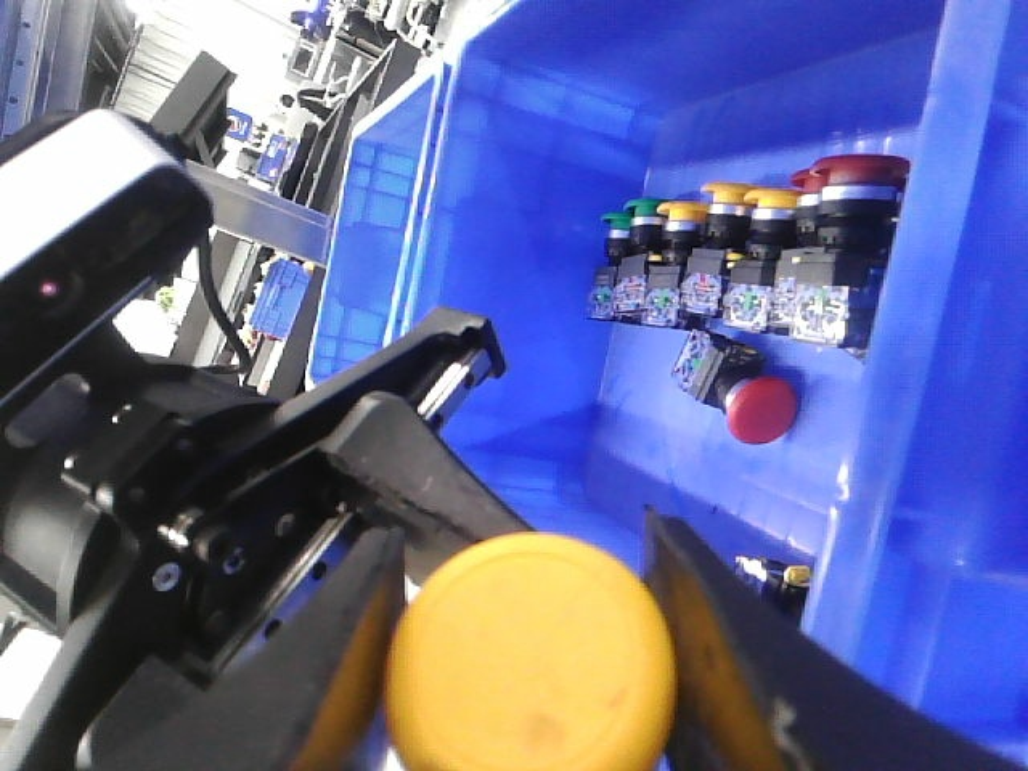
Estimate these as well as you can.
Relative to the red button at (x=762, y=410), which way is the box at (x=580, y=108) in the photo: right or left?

left

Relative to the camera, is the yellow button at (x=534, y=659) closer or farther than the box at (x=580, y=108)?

closer

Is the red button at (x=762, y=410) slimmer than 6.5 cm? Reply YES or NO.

YES

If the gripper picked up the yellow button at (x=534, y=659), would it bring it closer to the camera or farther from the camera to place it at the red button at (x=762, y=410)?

farther

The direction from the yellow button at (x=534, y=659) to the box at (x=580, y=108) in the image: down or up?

up

